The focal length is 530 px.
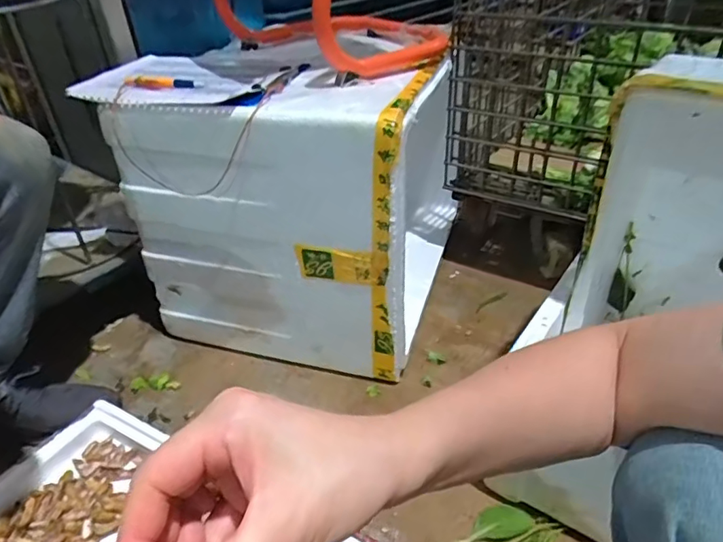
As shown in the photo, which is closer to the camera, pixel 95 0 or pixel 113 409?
pixel 113 409

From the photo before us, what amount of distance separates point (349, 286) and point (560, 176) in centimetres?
53.6

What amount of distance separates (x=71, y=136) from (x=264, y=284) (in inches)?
30.58

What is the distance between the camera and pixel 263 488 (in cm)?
21.0

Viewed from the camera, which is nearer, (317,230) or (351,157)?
(351,157)

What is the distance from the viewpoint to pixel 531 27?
0.92 metres

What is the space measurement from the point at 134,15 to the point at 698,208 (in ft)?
3.35

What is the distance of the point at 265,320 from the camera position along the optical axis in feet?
2.92

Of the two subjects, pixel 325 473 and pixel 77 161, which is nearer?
pixel 325 473

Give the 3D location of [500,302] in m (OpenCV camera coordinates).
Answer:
(0.271, 0.062, 1.042)

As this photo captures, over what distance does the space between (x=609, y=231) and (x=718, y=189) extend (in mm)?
142

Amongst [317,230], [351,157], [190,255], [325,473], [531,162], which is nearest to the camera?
[325,473]

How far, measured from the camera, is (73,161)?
4.359 ft

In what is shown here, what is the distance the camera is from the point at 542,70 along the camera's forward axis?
4.208 feet

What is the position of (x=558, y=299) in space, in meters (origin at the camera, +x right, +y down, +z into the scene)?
(0.270, 0.040, 0.733)

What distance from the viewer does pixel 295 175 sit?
2.334 ft

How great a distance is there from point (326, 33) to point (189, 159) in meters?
0.26

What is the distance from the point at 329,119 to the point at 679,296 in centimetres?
57.7

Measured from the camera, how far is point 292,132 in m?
0.68

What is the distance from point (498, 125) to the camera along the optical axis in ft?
4.02

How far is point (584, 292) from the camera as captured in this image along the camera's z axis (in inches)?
27.63

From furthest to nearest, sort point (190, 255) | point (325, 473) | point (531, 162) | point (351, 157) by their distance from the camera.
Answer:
1. point (531, 162)
2. point (190, 255)
3. point (351, 157)
4. point (325, 473)

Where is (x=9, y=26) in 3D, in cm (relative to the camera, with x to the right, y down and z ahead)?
(-76.7, -53.3, 116.3)
